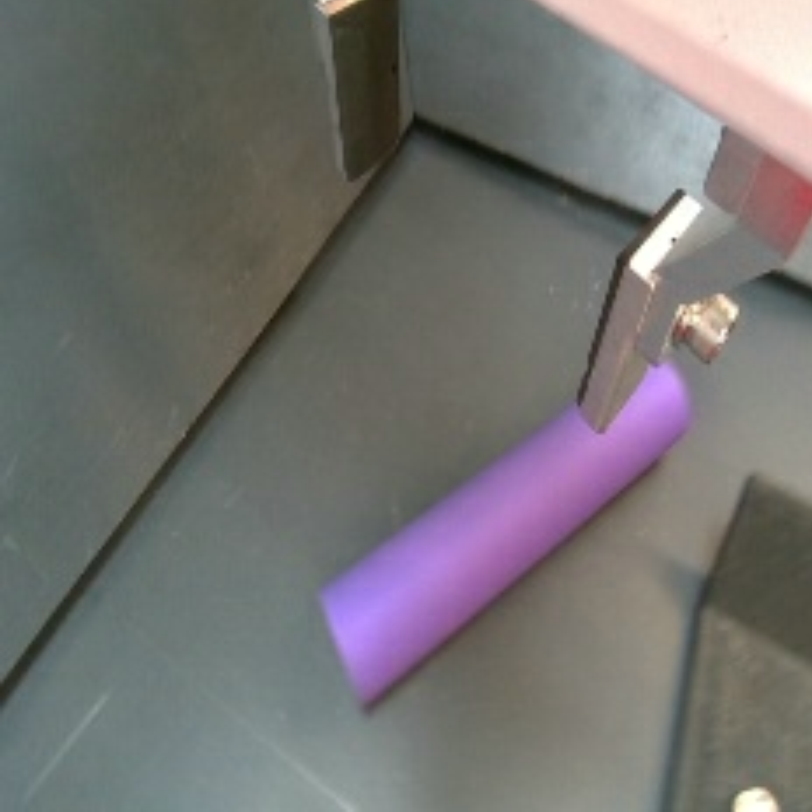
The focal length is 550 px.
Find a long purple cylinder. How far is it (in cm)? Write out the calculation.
Pixel: (407, 600)
Edge pixels: (340, 651), (676, 371)
Size in pixels = √((676 − 340)² + (651 − 371)²) = 437 px
Real size ≈ 14.9 cm
Distance = focal length × real size / size in pixels = 550 × 14.9 / 437 = 18.8 cm
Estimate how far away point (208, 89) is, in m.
0.24
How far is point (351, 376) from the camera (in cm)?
25.4
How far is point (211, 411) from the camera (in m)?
0.24
